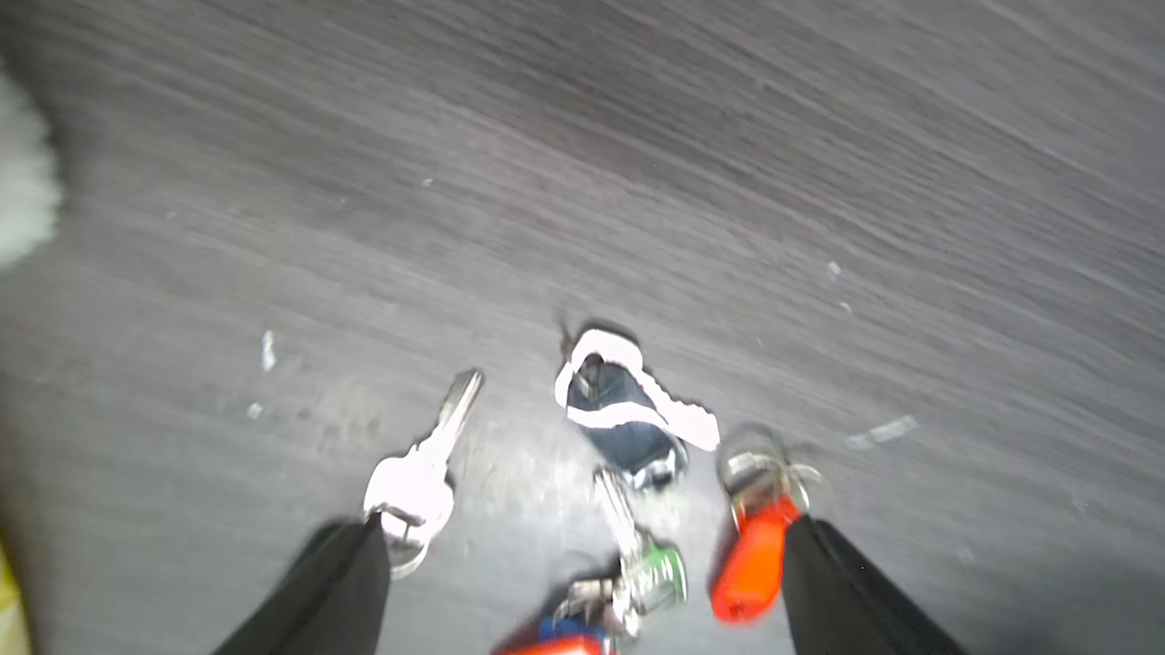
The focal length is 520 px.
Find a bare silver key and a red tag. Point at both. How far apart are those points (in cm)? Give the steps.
Bare silver key: at (421, 465), depth: about 15.2 cm
Red tag: at (753, 571), depth: about 16.6 cm
Gap across the image: about 10.9 cm
Depth gap = 16.6 - 15.2 = 1.4 cm
Total distance = sqrt(gap across the image^2 + depth gap^2) = sqrt(10.9^2 + 1.4^2) = 11.0 cm
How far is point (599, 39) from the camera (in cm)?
13.0
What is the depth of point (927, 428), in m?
0.167
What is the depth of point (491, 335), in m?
0.147
